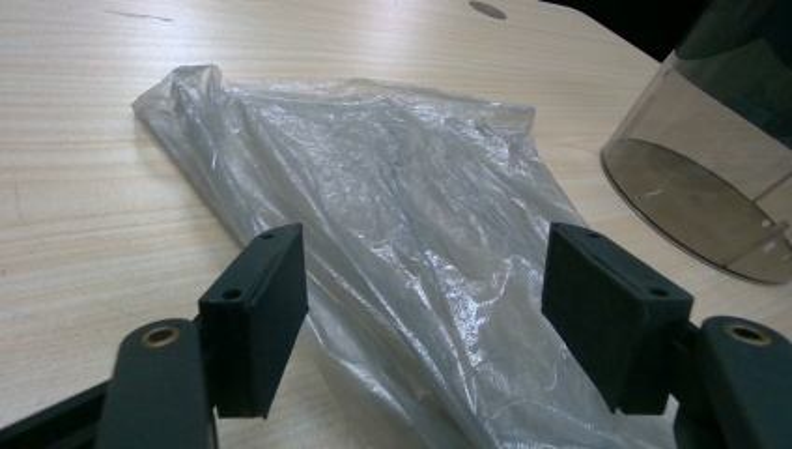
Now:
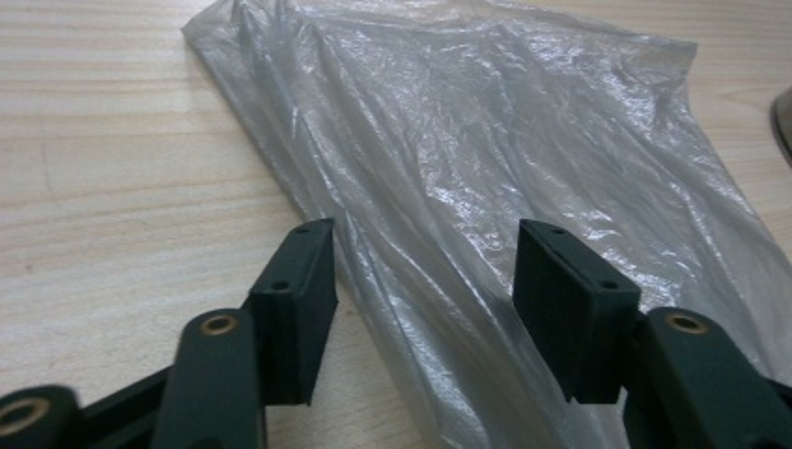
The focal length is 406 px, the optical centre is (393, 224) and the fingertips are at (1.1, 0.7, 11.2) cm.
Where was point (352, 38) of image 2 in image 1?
[270, 109]
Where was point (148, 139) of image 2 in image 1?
[103, 181]
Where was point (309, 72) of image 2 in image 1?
[235, 133]
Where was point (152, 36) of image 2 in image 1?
[107, 110]
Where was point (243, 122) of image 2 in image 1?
[182, 168]
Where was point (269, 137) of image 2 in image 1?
[200, 177]
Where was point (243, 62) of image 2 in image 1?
[180, 126]
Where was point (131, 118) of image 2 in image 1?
[89, 167]
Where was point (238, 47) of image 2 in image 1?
[175, 115]
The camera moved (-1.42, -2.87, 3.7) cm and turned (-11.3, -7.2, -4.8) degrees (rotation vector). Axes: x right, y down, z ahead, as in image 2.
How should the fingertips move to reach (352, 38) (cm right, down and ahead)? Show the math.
In image 1: (270, 109)
Lens distortion: small
Without the rotation = (270, 109) rotated by (11.3, 7.2, 4.8) degrees = (330, 12)
Parallax in y = 12 - 38 = -26 px
Pixels from centre = 12 - 224 = -212 px
Depth = (focal length × move down - pixels from centre × move ahead) / parallax = (406 × (-2.87) - (-212) × 3.7) / (-26) = (-1165.22 - (-784.4)) / (-26) = -380.82 / (-26) = 14.6 cm
Right of the camera = (x - centre x) × depth / focal length = (352 - 393) × 14.6 / 406 = -1.5 cm
Down from the camera = (y - centre y) × depth / focal length = (38 - 224) × 14.6 / 406 = -6.7 cm
From the fingertips = (right, down, depth) - fingertips = (-1.5, -6.7, 14.6) - (1.1, 0.7, 11.2) = (-2.6, -7.4, 3.4) cm
Between the fingers? no
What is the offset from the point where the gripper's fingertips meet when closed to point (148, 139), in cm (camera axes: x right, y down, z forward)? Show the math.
In image 1: (103, 181)
Lens distortion: small
Without the rotation = (103, 181) rotated by (11.3, 7.2, 4.8) degrees = (171, 82)
Parallax in y = 82 - 139 = -57 px
Pixels from centre = 82 - 224 = -142 px
Depth = (focal length × move down - pixels from centre × move ahead) / parallax = (406 × (-2.87) - (-142) × 3.7) / (-57) = (-1165.22 - (-525.4)) / (-57) = -639.82 / (-57) = 11.2 cm
Right of the camera = (x - centre x) × depth / focal length = (148 - 393) × 11.2 / 406 = -6.8 cm
Down from the camera = (y - centre y) × depth / focal length = (139 - 224) × 11.2 / 406 = -2.3 cm
From the fingertips = (right, down, depth) - fingertips = (-6.8, -2.3, 11.2) - (1.1, 0.7, 11.2) = (-7.9, -3.0, 0.0) cm
Between the fingers? no
